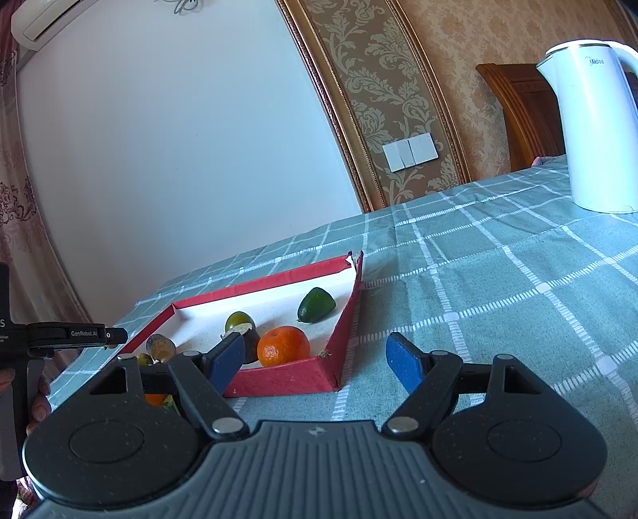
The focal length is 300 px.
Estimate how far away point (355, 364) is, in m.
0.224
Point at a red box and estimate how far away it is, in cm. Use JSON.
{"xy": [193, 321], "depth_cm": 42.9}
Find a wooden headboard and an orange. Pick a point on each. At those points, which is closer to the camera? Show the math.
Wooden headboard: at (526, 96), depth: about 76.6 cm
Orange: at (282, 345), depth: about 23.3 cm
Depths: 23.3 < 76.6
Answer: orange
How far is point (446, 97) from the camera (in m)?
0.858
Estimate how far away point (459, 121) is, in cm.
88.5
